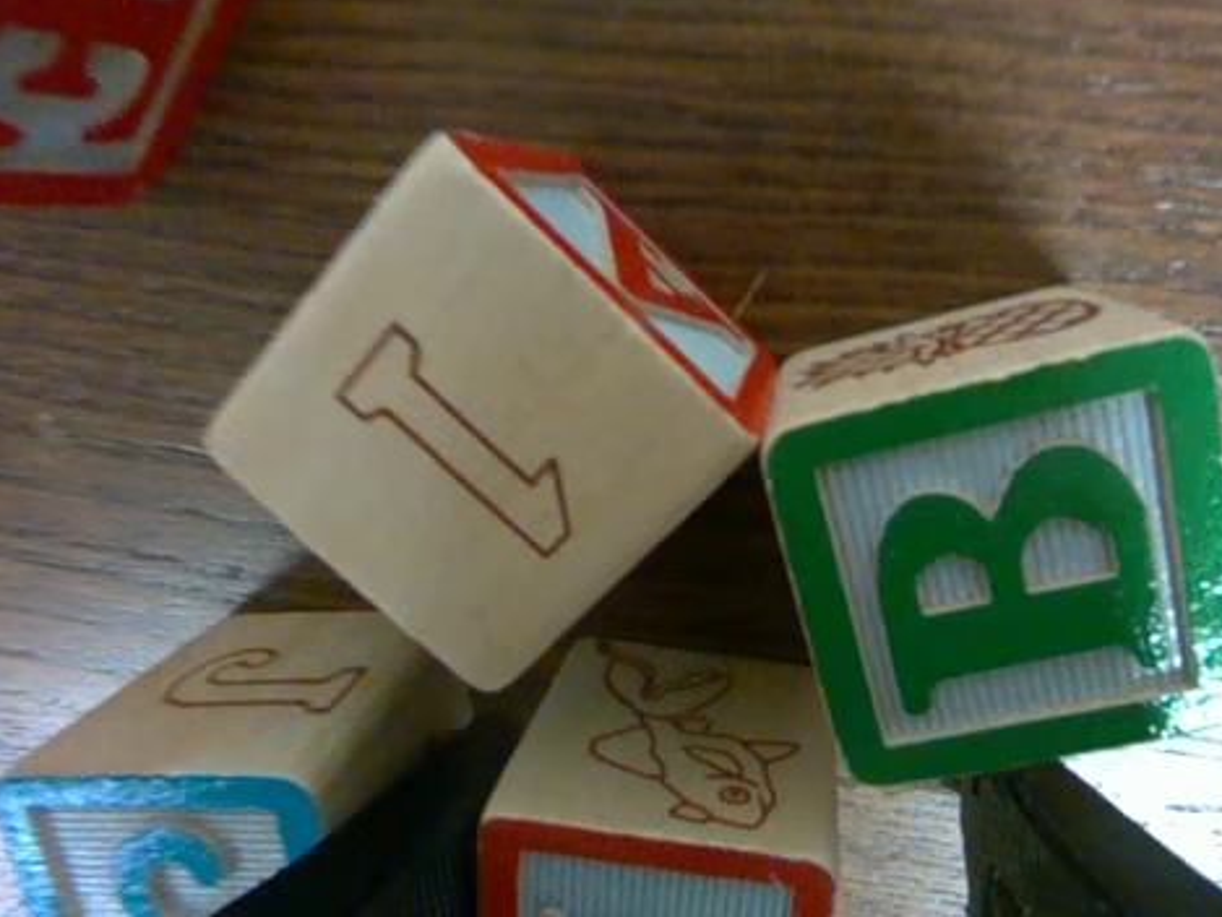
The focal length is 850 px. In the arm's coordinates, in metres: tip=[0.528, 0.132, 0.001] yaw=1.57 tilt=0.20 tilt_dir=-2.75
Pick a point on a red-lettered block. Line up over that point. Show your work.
Red-lettered block: pixel (66, 61)
Going straight down, the gripper lands at: (741, 730)
Offset right in the image ≈ -0.054 m
Offset up in the image ≈ 0.070 m
Image right, in the arm's axes = (cos(yaw), sin(yaw)) = (cos(1.57), sin(1.57)) = (0.001, 1.000)
Image up, in the arm's axes = (-sin(yaw), cos(yaw)) = (-1.000, 0.001)
Move = offset right × image right + offset up × image up = -0.054 × (0.001, 1.000) + 0.070 × (-1.000, 0.001) = (-0.070, -0.054) m
New position = tip + move = (0.528, 0.132) + (-0.070, -0.054) = (0.458, 0.078) m
Distance to move = √((-0.070)² + (-0.054)²) = 0.088 m
Already lined up (within 0.02 m)? 0.088 ≥ 0.02, so no
